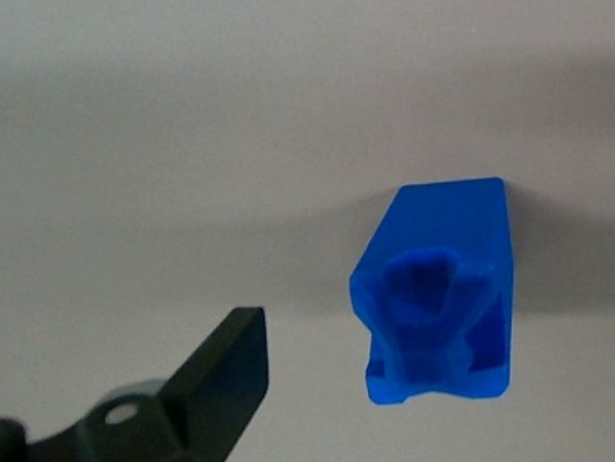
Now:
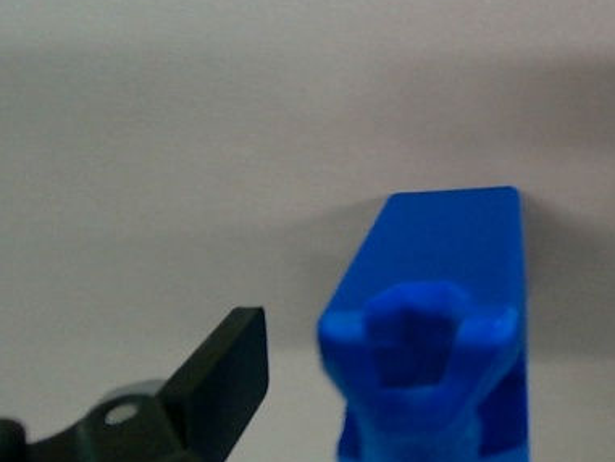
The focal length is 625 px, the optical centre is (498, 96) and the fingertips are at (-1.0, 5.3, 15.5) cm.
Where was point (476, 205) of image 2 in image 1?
[470, 193]
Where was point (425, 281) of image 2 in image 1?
[428, 248]
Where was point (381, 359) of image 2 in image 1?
[397, 302]
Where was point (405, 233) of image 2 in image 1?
[412, 215]
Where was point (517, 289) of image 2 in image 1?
[498, 252]
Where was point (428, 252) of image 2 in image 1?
[430, 228]
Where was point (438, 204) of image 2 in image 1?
[438, 192]
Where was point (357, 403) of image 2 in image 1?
[380, 333]
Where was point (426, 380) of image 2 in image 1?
[430, 314]
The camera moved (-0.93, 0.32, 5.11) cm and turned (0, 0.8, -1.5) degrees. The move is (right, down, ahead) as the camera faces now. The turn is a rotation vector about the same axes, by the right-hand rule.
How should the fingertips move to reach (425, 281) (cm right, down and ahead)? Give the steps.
Match in image 1: (428, 248)
Lens distortion: small
Without the rotation = (428, 248) rotated by (0, -0.8, 1.5) degrees = (415, 246)
Shift in y = 246 - 281 = -35 px
Pixels from centre = 246 - 96 = 150 px
Depth = (focal length * move down - pixels from centre * move ahead) / shift = (625 * 0.32 - 150 * 5.11) / (-35) = (200 - 766.5) / (-35) = -566.5 / (-35) = 16.2 cm
Right of the camera = (x - centre x) * depth / focal length = (425 - 498) * 16.2 / 625 = -1.9 cm
Down from the camera = (y - centre y) * depth / focal length = (281 - 96) * 16.2 / 625 = 4.8 cm
Offset = (right, down, depth) - fingertips = (-1.9, 4.8, 16.2) - (-1.0, 5.3, 15.5) = (-0.9, -0.5, 0.7) cm
Between the fingers? maybe
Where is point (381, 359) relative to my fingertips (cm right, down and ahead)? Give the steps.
Match in image 1: (397, 302)
Lens distortion: small
Without the rotation = (397, 302) rotated by (0, -0.8, 1.5) degrees = (383, 300)
Shift in y = 300 - 359 = -59 px
Pixels from centre = 300 - 96 = 204 px
Depth = (focal length * move down - pixels from centre * move ahead) / shift = (625 * 0.32 - 204 * 5.11) / (-59) = (200 - 1042.44) / (-59) = -842.44 / (-59) = 14.3 cm
Right of the camera = (x - centre x) * depth / focal length = (381 - 498) * 14.3 / 625 = -2.7 cm
Down from the camera = (y - centre y) * depth / focal length = (359 - 96) * 14.3 / 625 = 6.0 cm
Offset = (right, down, depth) - fingertips = (-2.7, 6.0, 14.3) - (-1.0, 5.3, 15.5) = (-1.7, 0.7, -1.2) cm
Between the fingers? yes
